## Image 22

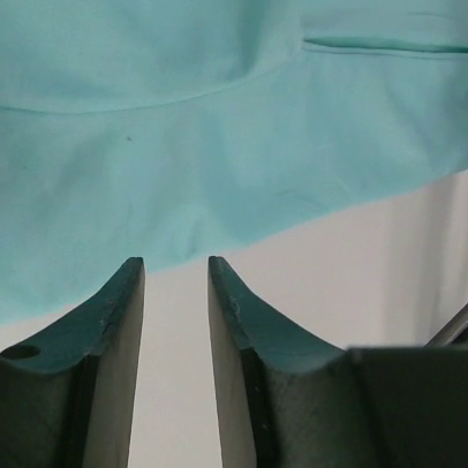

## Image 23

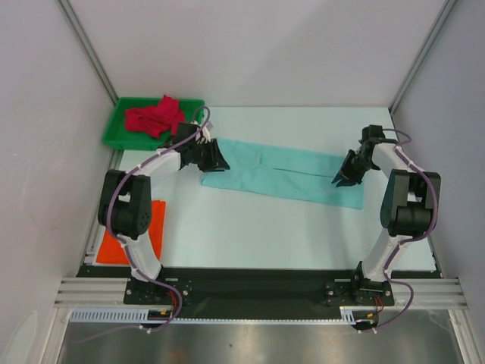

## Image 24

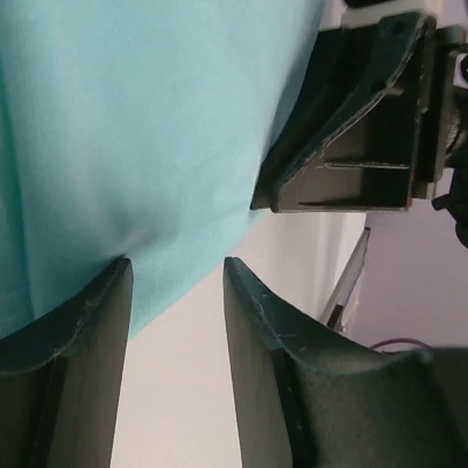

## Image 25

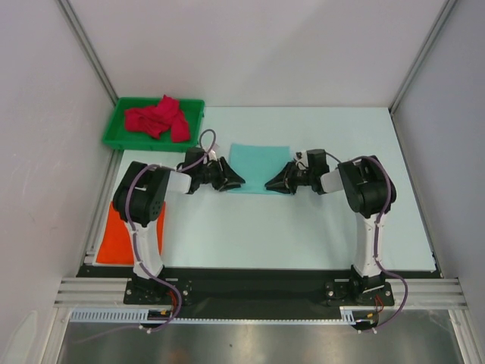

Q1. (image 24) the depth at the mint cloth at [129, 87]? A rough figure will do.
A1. Depth: 13 cm.

